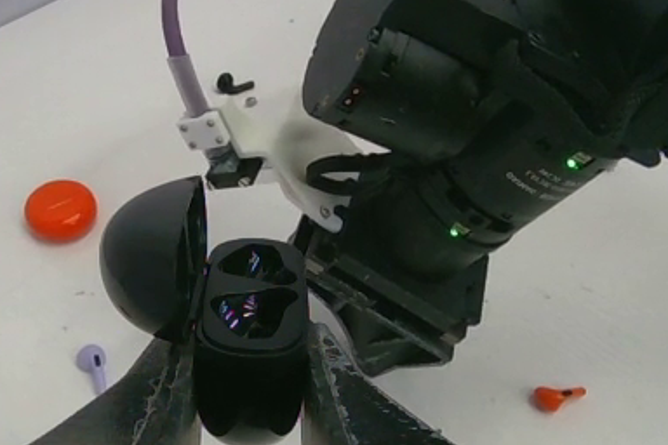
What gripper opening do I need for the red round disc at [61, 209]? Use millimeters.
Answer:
50
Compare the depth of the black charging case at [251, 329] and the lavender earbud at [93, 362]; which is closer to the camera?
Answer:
black charging case
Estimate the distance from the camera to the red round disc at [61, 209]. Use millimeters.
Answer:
465
